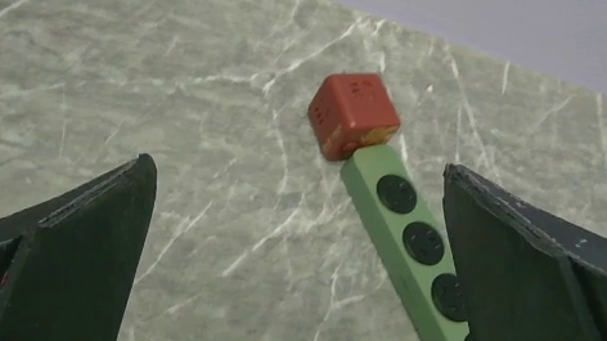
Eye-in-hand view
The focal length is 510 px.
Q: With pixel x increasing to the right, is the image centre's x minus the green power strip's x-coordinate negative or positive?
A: negative
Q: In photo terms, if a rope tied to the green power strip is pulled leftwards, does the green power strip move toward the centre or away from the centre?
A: toward the centre
